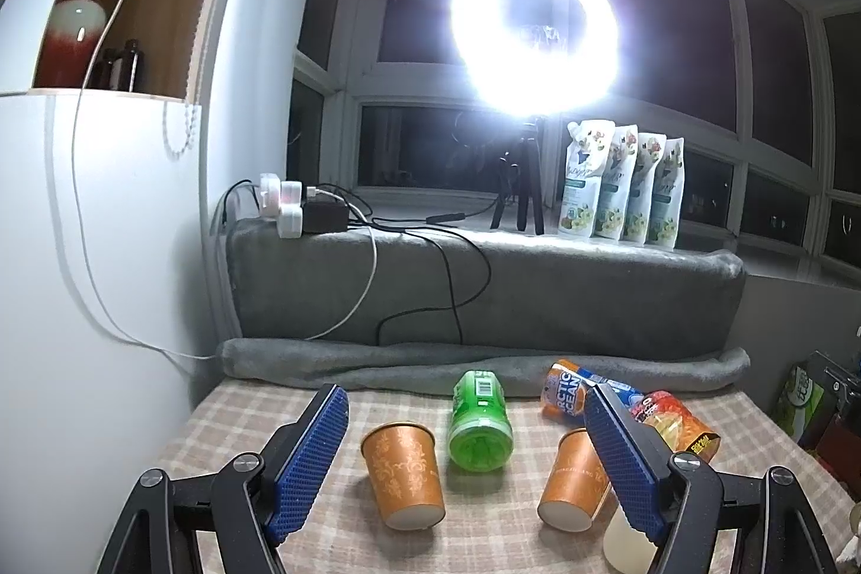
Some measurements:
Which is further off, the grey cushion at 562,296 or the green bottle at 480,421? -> the grey cushion
